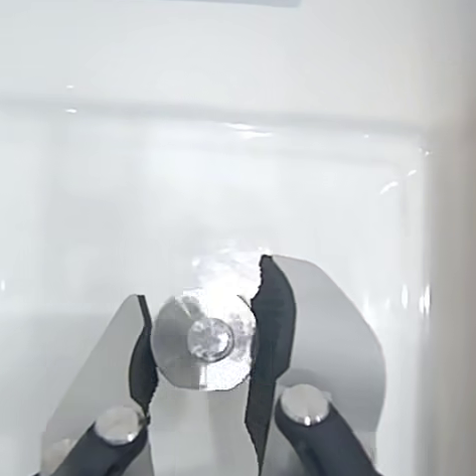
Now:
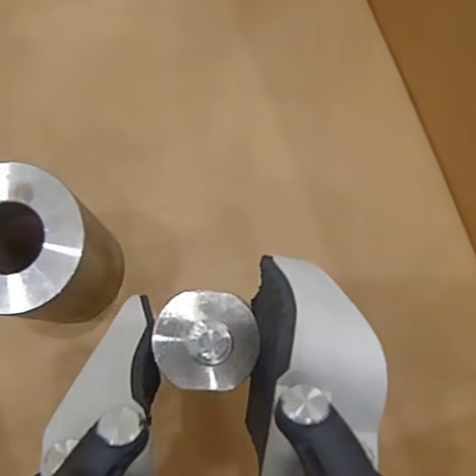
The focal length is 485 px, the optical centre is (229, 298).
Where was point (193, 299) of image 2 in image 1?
moved
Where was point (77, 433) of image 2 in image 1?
on the gripper
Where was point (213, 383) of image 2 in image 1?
moved
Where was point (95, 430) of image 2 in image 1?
on the gripper
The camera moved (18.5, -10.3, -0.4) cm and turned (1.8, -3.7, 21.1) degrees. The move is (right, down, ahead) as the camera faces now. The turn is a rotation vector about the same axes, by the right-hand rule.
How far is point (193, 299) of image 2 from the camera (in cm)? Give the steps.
Match in image 1: it moved, so can't triangulate
Estimated depth: about 11.0 cm
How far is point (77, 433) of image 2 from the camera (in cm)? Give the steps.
Match in image 1: it moves with the camera, so can't triangulate
Estimated depth: about 8.8 cm
